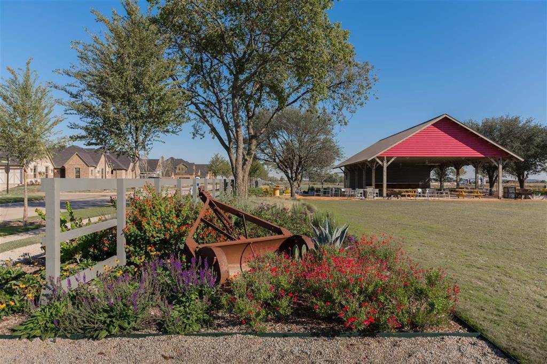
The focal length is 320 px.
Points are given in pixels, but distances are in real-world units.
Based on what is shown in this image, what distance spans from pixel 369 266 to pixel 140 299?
2860 mm

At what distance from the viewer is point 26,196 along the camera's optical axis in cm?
1187

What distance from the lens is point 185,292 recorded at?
12.3 feet

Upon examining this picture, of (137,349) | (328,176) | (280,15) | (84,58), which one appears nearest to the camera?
(137,349)

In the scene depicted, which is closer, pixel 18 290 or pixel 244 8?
pixel 18 290

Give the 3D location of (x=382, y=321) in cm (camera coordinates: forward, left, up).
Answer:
(329, -113, -144)

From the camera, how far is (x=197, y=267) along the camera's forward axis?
13.4 ft

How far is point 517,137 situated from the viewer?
39531 mm

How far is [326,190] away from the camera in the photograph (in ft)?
115

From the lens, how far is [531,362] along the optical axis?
294cm

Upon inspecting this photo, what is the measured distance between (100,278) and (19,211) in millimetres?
17223

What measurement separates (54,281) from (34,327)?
50cm

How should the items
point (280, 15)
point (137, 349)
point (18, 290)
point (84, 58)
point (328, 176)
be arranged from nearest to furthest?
point (137, 349) → point (18, 290) → point (84, 58) → point (280, 15) → point (328, 176)

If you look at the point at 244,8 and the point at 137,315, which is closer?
the point at 137,315

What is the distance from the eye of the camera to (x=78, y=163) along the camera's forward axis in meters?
52.8

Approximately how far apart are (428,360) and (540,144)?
47.6 metres

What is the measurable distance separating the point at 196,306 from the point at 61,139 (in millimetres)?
13183

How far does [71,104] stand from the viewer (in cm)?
1193

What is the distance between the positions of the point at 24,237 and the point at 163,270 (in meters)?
7.92

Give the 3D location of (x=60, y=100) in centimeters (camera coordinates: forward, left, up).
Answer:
(1214, 816, 312)

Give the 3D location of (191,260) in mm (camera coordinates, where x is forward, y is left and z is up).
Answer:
(4266, 1102, -1059)

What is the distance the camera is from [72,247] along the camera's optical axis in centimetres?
535
